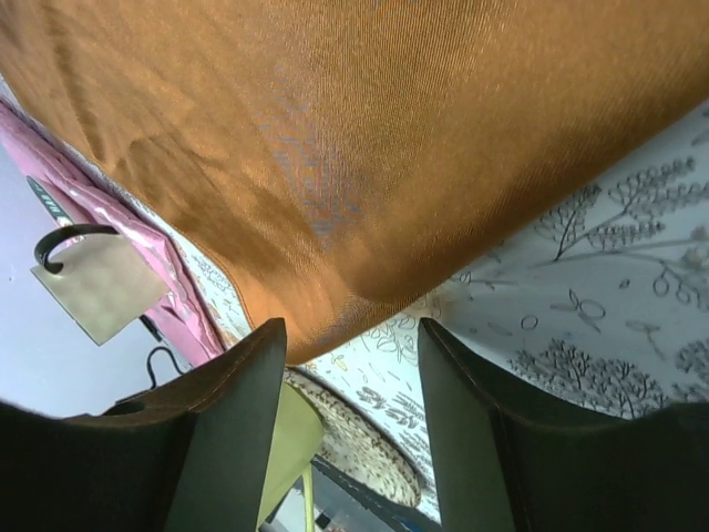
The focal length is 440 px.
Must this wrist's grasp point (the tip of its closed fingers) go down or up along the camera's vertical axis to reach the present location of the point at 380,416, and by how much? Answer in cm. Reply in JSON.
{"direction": "down", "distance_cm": 6.7}

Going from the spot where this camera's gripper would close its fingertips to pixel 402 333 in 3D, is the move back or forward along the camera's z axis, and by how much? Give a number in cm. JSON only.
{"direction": "forward", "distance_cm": 2.7}

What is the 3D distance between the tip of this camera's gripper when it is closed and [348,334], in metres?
0.035

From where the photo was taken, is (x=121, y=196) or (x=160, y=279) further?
(x=160, y=279)

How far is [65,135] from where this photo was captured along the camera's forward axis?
35.8 cm

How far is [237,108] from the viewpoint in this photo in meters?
0.156

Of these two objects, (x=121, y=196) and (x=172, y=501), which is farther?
(x=121, y=196)

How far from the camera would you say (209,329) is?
41.7cm

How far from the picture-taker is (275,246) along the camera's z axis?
0.672 feet

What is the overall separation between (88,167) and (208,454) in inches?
15.58

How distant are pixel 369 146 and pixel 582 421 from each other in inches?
3.36

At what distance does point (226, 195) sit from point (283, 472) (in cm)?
19.5

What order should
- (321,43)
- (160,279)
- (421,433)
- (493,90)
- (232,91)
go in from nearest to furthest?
1. (493,90)
2. (321,43)
3. (232,91)
4. (421,433)
5. (160,279)

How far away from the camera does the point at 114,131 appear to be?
264 mm

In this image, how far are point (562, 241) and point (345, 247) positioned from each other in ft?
0.266

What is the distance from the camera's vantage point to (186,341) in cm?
56.1

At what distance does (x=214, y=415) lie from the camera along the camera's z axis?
0.074m

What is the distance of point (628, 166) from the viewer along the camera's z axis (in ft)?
0.259

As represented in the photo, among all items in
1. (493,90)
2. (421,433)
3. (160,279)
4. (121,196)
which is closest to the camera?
(493,90)

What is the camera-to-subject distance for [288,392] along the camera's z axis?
1.048 ft

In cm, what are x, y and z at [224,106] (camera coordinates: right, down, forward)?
(-4.9, -6.1, 16.2)

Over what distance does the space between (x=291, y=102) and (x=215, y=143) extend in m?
0.065

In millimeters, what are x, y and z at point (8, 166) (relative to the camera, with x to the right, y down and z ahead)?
(-558, -168, 693)

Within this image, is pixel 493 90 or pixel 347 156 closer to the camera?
pixel 493 90

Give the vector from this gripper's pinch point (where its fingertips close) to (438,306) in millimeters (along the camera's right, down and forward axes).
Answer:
(30, -7, -2)

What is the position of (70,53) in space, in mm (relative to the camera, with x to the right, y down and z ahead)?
(-155, -118, 234)

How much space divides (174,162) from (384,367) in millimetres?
153
